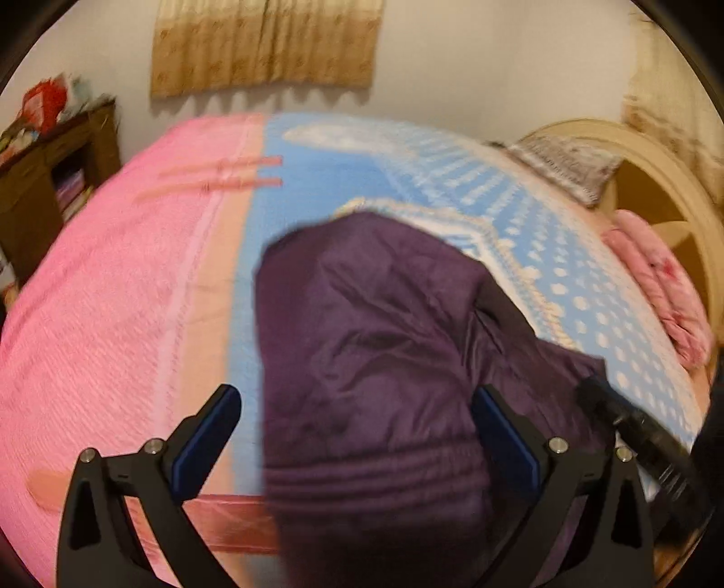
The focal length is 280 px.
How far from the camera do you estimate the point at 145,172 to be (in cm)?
45.7

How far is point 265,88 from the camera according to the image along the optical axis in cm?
133.2

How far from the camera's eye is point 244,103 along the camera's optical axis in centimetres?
137.5

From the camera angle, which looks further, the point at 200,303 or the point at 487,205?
the point at 487,205

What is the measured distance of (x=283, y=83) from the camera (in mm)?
1329

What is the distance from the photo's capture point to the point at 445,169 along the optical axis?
682mm

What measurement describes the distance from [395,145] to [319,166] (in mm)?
365

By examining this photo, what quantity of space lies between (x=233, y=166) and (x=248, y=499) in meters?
0.59

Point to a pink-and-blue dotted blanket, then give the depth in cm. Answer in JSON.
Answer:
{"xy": [136, 317], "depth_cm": 22.9}

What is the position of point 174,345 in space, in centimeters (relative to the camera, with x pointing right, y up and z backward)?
(-17.2, -3.7, -22.5)

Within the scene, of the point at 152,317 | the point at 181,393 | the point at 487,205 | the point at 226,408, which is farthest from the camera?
the point at 487,205

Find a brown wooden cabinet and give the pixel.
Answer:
(50, 181)

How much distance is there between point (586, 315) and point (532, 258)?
0.15 meters

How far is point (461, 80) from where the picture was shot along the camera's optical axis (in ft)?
4.68

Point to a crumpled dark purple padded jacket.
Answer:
(371, 344)

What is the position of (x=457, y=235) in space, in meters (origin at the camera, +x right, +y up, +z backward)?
(0.175, 0.121, -0.434)

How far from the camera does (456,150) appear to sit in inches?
35.39

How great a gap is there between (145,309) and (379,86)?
6.535 ft

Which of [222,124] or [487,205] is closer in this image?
[487,205]

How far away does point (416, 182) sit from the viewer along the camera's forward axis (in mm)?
567
